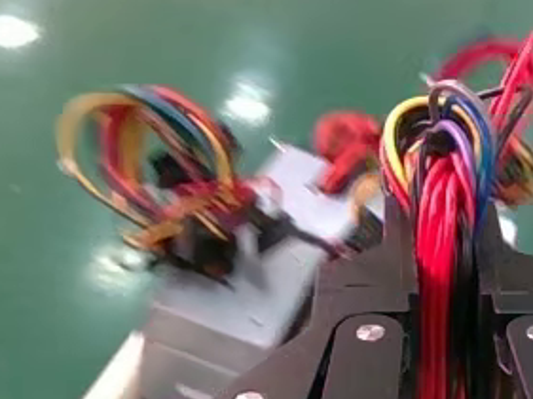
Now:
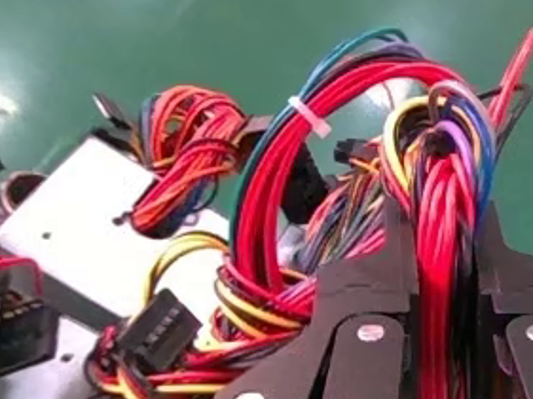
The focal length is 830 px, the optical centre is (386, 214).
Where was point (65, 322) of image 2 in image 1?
[293, 237]
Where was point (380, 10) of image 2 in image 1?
hidden
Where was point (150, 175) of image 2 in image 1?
[325, 161]
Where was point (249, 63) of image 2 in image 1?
hidden
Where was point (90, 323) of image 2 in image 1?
[308, 242]
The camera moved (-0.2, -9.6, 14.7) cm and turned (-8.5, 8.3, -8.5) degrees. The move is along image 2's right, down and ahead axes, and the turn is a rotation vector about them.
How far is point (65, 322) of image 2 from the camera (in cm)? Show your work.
In image 1: (293, 237)
Lens distortion: small
Without the rotation = (293, 237) rotated by (8.5, -8.3, 8.5) degrees = (174, 89)
Disparity in y = 89 - 322 = -233 px
Pixels from centre = 89 - 214 = -125 px
Depth = (focal length * move down - pixels from centre * move ahead) / disparity = (830 * (-9.6) - (-125) * 14.7) / (-233) = (-7968 - (-1837.5)) / (-233) = -6130.5 / (-233) = 26.3 cm
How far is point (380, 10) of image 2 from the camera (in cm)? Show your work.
In image 1: hidden, so can't triangulate
Estimated depth: about 242.2 cm
